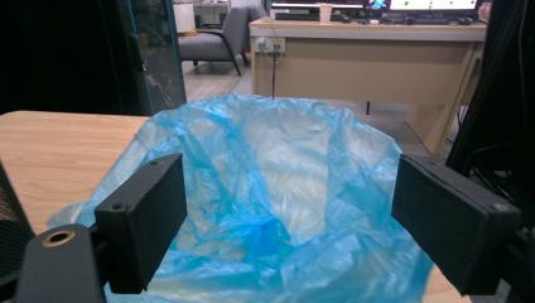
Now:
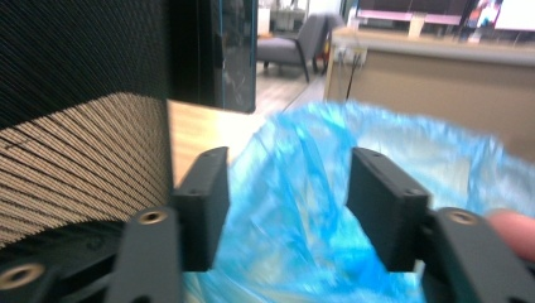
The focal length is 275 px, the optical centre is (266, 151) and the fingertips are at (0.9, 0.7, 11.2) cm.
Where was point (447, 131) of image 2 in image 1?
[314, 107]
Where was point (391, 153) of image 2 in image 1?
[276, 132]
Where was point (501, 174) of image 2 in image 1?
[355, 135]
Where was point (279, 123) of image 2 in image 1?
[159, 122]
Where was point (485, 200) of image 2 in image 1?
[341, 159]
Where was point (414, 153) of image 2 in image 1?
[293, 129]
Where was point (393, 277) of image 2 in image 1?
[277, 241]
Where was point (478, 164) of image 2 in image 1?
[336, 130]
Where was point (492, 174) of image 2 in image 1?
[347, 137]
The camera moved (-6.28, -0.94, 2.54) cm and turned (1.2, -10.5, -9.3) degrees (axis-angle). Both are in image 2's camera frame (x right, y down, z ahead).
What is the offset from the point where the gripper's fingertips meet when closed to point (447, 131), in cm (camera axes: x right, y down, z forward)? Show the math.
Same point in image 1: (314, 107)
Lens distortion: small
Corrected for the turn = (314, 107) rotated by (-1.2, 10.5, 9.3) degrees = (374, 124)
Shift in x = 374 − 447 = -73 px
Pixels from centre = 374 − 266 = 108 px
Depth = (focal length × move right − pixels from centre × move ahead) / shift = (275 × (-6.28) − 108 × 2.54) / (-73) = (-1727 − 274.32) / (-73) = -2001.32 / (-73) = 27.4 cm
Right of the camera = (x − centre x) × depth / focal length = (447 − 266) × 27.4 / 275 = 18.0 cm
Down from the camera = (y − centre y) × depth / focal length = (131 − 151) × 27.4 / 275 = -2.0 cm
From the fingertips = (right, down, depth) − fingertips = (18.0, -2.0, 27.4) − (0.9, 0.7, 11.2) = (17.1, -2.7, 16.2) cm
Between the fingers? no
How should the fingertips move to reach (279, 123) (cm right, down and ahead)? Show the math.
Same point in image 1: (159, 122)
Lens distortion: small
Corrected for the turn = (159, 122) rotated by (-1.2, 10.5, 9.3) degrees = (219, 117)
Shift in x = 219 − 279 = -60 px
Pixels from centre = 219 − 266 = -47 px
Depth = (focal length × move right − pixels from centre × move ahead) / shift = (275 × (-6.28) − (-47) × 2.54) / (-60) = (-1727 − (-119.38)) / (-60) = -1607.62 / (-60) = 26.8 cm
Right of the camera = (x − centre x) × depth / focal length = (279 − 266) × 26.8 / 275 = 1.3 cm
Down from the camera = (y − centre y) × depth / focal length = (123 − 151) × 26.8 / 275 = -2.7 cm
From the fingertips = (right, down, depth) − fingertips = (1.3, -2.7, 26.8) − (0.9, 0.7, 11.2) = (0.4, -3.4, 15.6) cm
Between the fingers? no
